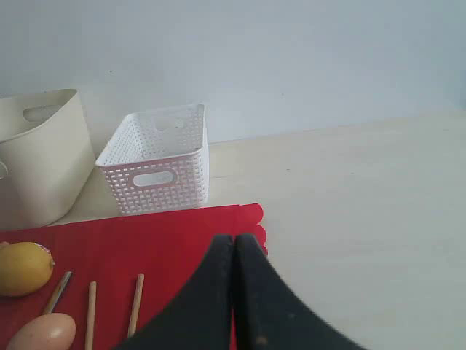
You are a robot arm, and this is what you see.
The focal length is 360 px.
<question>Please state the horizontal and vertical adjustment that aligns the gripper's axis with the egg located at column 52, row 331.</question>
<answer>Correction is 15.3 cm to the left and 17.1 cm down.</answer>
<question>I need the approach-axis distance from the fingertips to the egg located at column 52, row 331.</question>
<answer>14.1 cm.</answer>
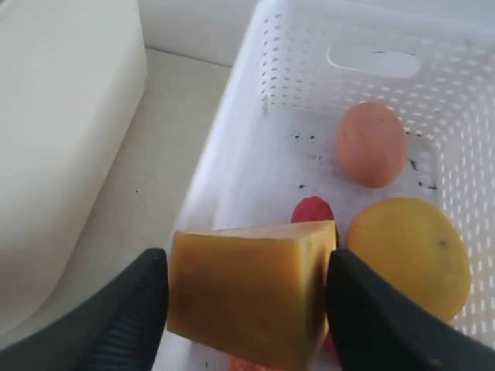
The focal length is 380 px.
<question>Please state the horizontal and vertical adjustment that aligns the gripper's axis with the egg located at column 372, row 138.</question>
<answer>Correction is 7.5 cm to the right and 1.2 cm up.</answer>
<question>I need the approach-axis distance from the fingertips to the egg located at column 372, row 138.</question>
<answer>11.7 cm.</answer>
